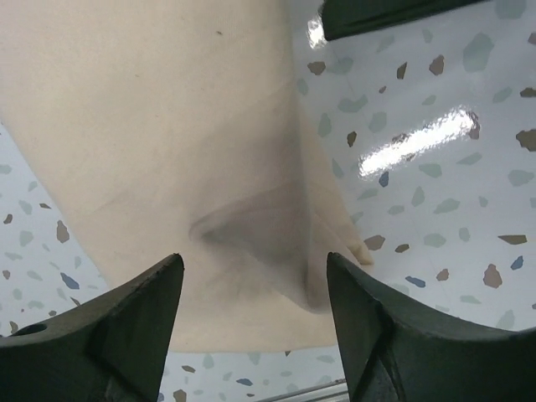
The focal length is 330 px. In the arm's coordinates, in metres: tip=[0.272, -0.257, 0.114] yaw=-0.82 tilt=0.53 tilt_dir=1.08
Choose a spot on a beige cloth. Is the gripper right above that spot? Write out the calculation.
Beige cloth: pixel (129, 127)
Going straight down, the gripper lands at: (286, 191)
Error right in the image: about -0.078 m
Error up in the image: about 0.051 m
Image right, in the arm's axes = (cos(yaw), sin(yaw)) = (cos(-0.82), sin(-0.82)) = (0.682, -0.731)
Image up, in the arm's axes = (-sin(yaw), cos(yaw)) = (0.731, 0.682)
Move = error right * image right + error up * image up = -0.078 * (0.682, -0.731) + 0.051 * (0.731, 0.682) = (-0.016, 0.092) m
Goal = tip + move = (0.272, -0.257) + (-0.016, 0.092) = (0.256, -0.165) m
Distance to move = sqrt((-0.016)^2 + 0.092^2) = 0.093 m
Lined up (within 0.02 m)? 0.093 >= 0.02, so no
